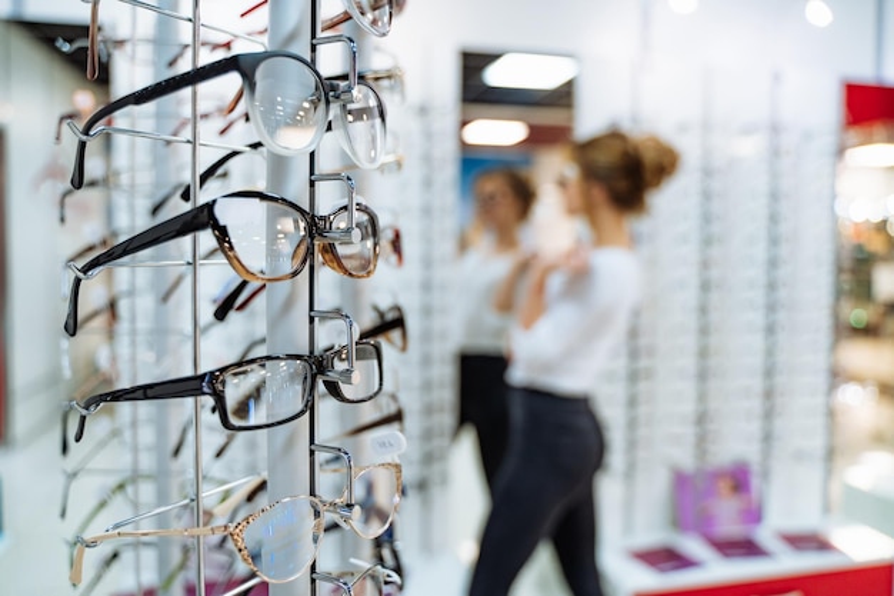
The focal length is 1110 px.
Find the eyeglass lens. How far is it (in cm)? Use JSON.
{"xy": [287, 105], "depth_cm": 53.9}
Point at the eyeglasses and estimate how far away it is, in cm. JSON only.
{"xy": [263, 532], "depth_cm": 55.8}
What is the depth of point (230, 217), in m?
0.53
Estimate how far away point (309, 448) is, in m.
0.58
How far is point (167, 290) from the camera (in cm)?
80.6
